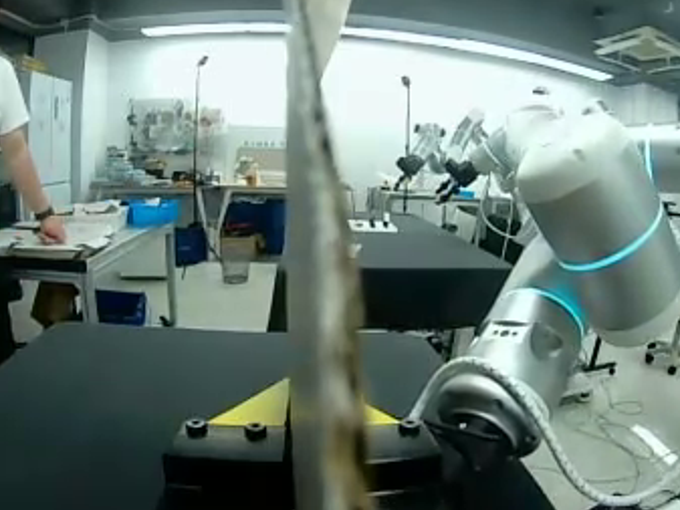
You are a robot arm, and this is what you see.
Operator: Could you estimate how far the surface at <531, 502> is from the camera?
Robot: 1.1 feet
Operator: Could you estimate how far the surface at <424, 248> is from the camera?
Robot: 4.7 feet
Operator: Could you estimate how far the surface at <63, 180> is from the camera?
Robot: 11.5 feet
Operator: Could you estimate how far the surface at <114, 192> is from the camera?
Robot: 13.1 feet
Operator: Could you estimate how far the surface at <83, 156> is from the camera?
Robot: 12.2 feet
